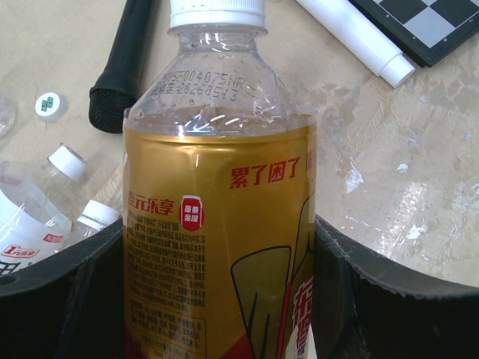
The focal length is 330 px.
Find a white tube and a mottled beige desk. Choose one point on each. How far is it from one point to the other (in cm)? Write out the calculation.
White tube: pixel (336, 17), depth ~ 32.7 cm
Mottled beige desk: pixel (445, 150), depth ~ 30.1 cm
Offset across the image ~ 16.5 cm
Depth offset = 32.7 - 30.1 = 2.6 cm
Total distance = sqrt(offset across the image**2 + depth offset**2) = sqrt(16.5**2 + 2.6**2) = 16.7 cm
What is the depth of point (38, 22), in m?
0.401
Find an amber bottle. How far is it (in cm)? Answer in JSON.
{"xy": [219, 234], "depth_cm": 8.6}
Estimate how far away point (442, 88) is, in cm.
32.1
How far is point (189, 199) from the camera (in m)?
0.085
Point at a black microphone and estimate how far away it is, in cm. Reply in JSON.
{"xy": [128, 50], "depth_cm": 33.2}
